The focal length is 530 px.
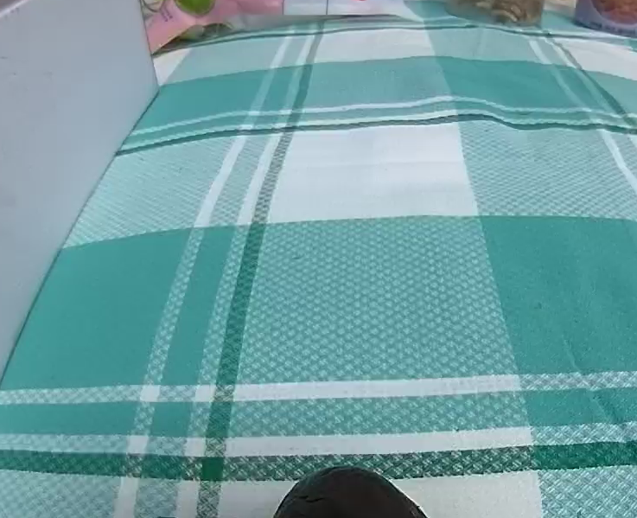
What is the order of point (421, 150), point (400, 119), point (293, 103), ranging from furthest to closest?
1. point (293, 103)
2. point (400, 119)
3. point (421, 150)

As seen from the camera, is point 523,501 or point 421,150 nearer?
point 523,501

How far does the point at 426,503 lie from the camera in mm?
109

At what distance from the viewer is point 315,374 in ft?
0.46

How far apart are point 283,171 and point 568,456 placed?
0.16 meters

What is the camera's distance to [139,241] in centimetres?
20.1

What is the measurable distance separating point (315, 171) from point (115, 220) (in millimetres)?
86

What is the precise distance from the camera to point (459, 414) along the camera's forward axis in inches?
4.95

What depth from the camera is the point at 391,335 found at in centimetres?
14.9

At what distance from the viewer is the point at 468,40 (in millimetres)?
353

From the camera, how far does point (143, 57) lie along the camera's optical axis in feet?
1.00

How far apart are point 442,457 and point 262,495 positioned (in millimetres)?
44

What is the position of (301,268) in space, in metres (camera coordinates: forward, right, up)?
(0.176, -0.006, -0.003)

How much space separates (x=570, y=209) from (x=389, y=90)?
5.29 inches

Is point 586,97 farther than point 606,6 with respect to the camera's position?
No

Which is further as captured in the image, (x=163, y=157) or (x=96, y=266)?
(x=163, y=157)

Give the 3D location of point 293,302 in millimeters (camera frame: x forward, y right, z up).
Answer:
(164, -8, -13)

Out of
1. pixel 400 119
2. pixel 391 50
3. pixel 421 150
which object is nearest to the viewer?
pixel 421 150

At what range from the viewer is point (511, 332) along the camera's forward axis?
0.473ft

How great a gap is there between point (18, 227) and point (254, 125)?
12.8 centimetres

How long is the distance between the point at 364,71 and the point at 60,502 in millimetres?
277

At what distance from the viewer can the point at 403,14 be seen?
0.40 m

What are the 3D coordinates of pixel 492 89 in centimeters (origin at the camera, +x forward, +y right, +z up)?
(27.7, 9.2, 9.8)
